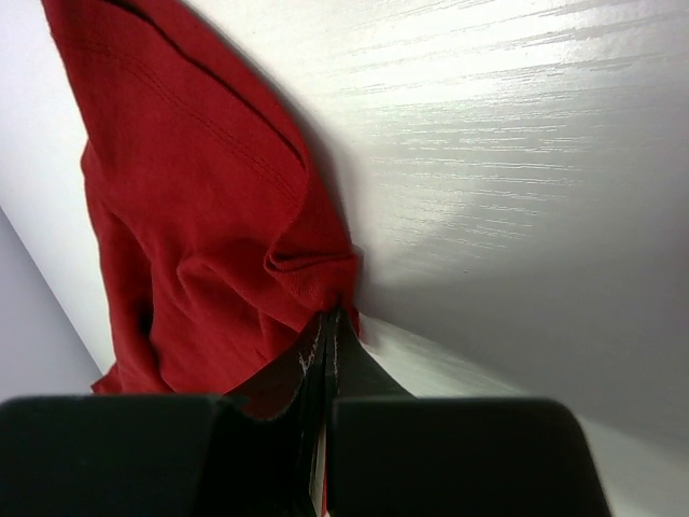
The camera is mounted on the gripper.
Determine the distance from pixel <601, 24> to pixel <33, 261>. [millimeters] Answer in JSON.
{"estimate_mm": 892}
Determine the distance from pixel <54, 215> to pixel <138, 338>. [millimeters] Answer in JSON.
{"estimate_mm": 273}
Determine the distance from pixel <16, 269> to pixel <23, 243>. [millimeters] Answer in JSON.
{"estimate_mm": 46}
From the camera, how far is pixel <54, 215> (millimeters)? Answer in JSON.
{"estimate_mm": 447}
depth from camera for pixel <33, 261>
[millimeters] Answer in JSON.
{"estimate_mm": 738}
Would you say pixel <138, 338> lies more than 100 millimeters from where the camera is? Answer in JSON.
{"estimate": true}
